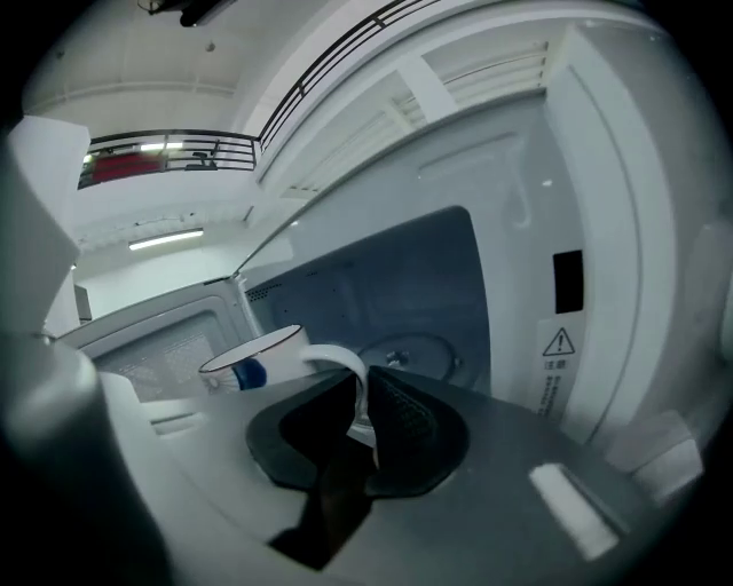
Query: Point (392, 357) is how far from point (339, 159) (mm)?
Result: 2818 millimeters.
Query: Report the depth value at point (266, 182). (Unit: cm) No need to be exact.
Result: 198 centimeters.
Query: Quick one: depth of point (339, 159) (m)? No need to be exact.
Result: 2.18 meters.
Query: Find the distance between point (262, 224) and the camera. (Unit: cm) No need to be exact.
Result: 332 centimeters.
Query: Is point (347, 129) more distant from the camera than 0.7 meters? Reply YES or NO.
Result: YES.
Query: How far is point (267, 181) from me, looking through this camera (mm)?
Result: 1962 millimeters.
